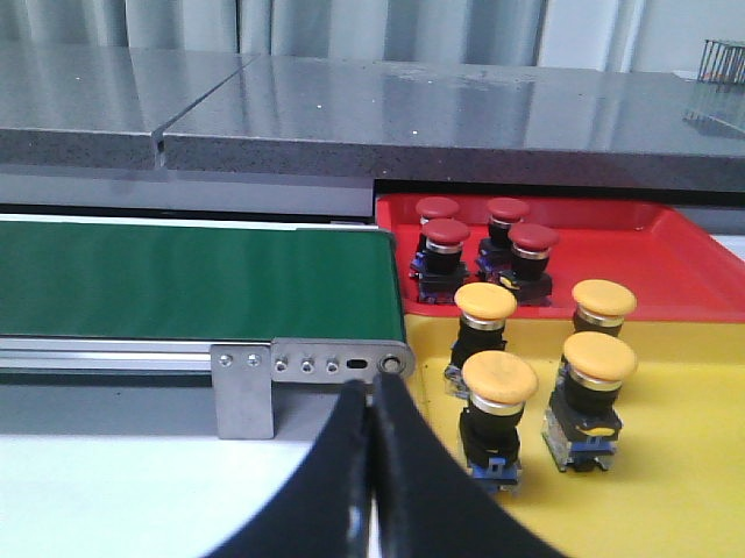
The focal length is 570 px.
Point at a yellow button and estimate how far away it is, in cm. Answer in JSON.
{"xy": [495, 374], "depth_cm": 29.1}
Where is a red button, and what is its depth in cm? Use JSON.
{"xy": [531, 237], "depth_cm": 43.8}
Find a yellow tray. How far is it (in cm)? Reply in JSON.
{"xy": [671, 494], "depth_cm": 32.0}
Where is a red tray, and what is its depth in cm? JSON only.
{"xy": [640, 244], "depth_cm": 61.4}
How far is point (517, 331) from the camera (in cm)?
42.4
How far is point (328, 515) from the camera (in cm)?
6.8
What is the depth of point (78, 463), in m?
0.326
